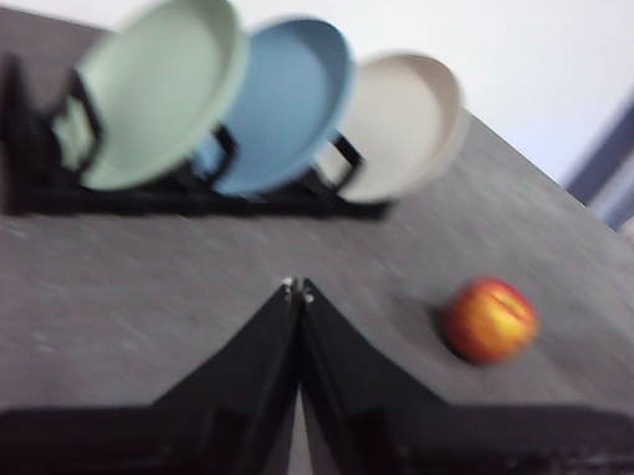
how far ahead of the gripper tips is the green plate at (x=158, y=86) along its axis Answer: Approximately 0.390 m.
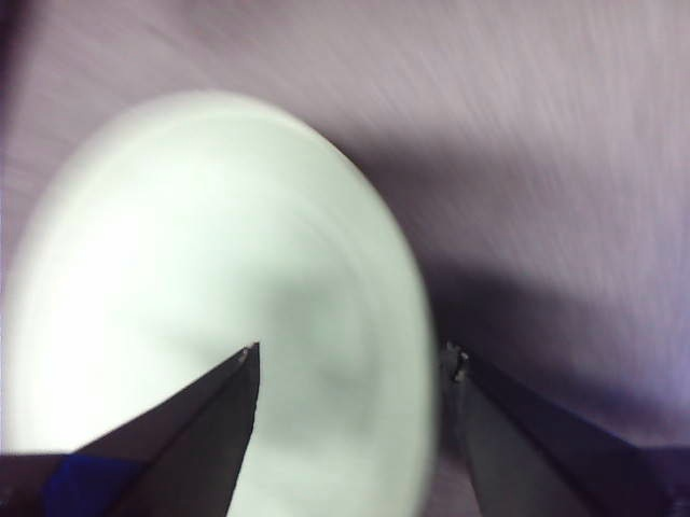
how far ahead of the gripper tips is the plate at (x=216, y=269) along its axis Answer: Approximately 0.078 m.
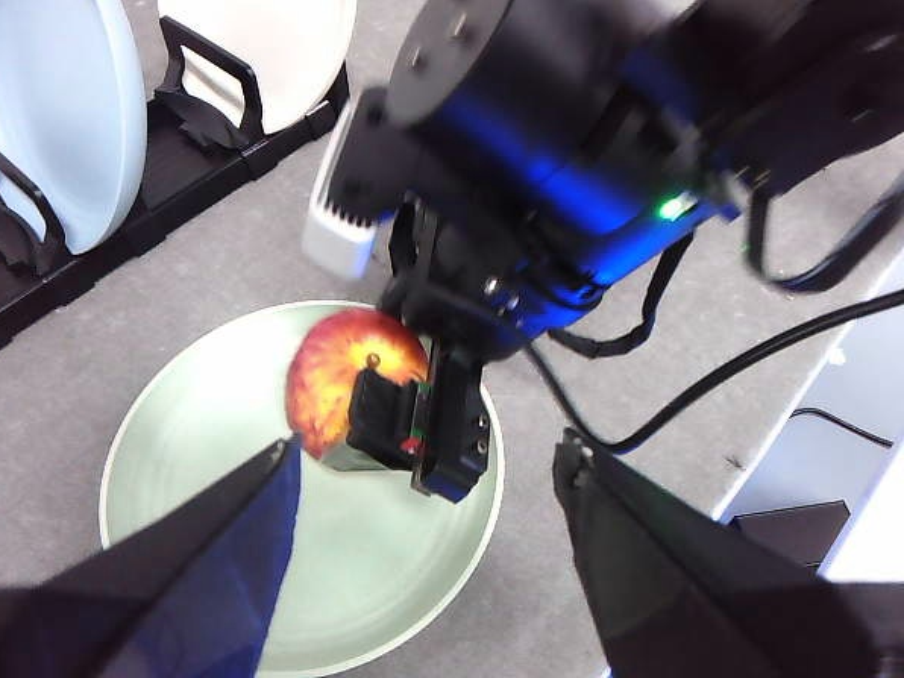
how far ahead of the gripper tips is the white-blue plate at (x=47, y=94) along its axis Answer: Approximately 0.350 m.
